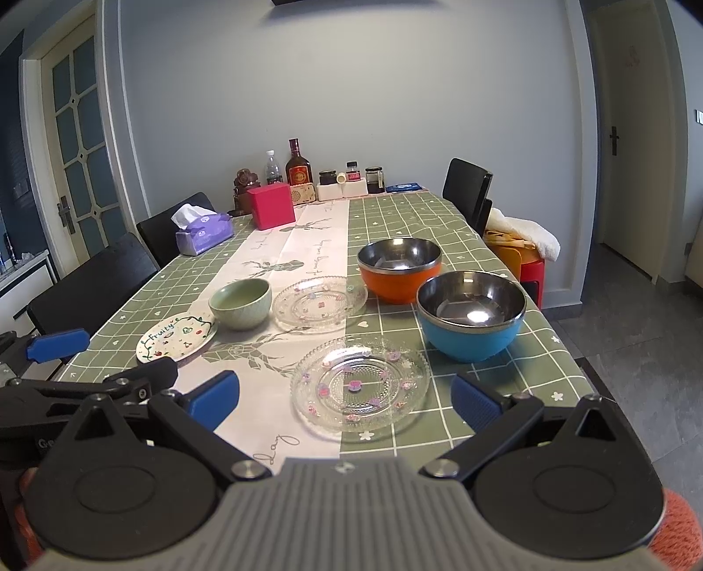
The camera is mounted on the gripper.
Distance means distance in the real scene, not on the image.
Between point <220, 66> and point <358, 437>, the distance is 55.9 inches.
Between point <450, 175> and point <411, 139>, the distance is 10.3 inches.
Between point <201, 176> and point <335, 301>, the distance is 43.5 inches.
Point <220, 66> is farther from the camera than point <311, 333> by 23.1 inches.
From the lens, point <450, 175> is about 41.8 inches away.
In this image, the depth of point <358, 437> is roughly 11.5 inches.
